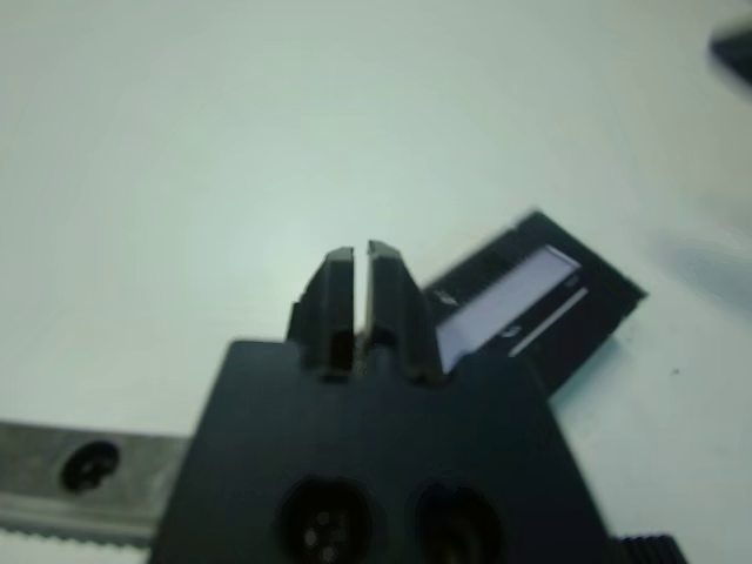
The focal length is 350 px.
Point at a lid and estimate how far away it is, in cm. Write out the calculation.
Pixel: (534, 300)
Endpoints: (469, 255), (580, 367)
Apparent span = √((580 − 469)² + (367 − 255)²) = 158 px
Physical span ≈ 5.8 cm
Distance from the camera = focal length × physical span ÷ apparent span = 350 × 5.8 ÷ 158 = 12.8 cm
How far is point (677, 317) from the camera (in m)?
0.155
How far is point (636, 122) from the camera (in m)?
0.232
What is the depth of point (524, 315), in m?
0.132
